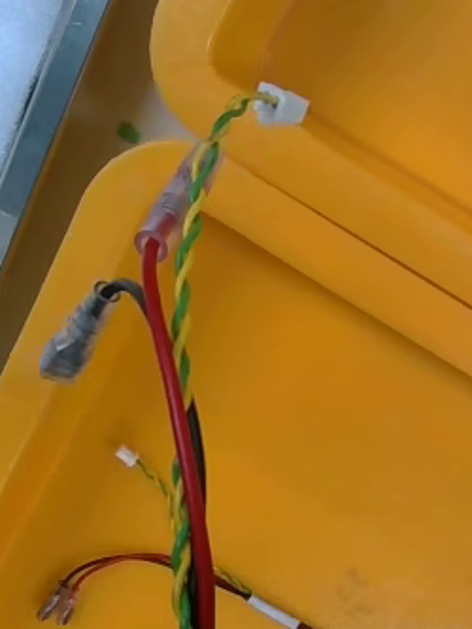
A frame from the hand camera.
Q1. What's the camera depth reading for the spot at <165, 74>? (in inches)
A1. 7.7

Q2. Distance of the spot at <119, 331> relative to the spot at <84, 118>? (in inches)
A2. 3.0

Q3. Find the depth of the spot at <229, 33>. (in inches)
A3. 7.9

Q4. The spot at <101, 254> or the spot at <261, 363>, which one's closer?
A4. spot at <101, 254>

Q5. Please report the distance between the lens and the spot at <84, 118>. (in inches)
A5. 10.6

Q6. Report the depth value at the spot at <119, 331>. (in inches)
A6. 10.7

Q7. Can you tell how far the spot at <352, 133> is from the camera? (in inches)
A7. 10.0

Q8. The spot at <101, 254> is how far from the spot at <165, 74>? (in inches)
A8. 1.9

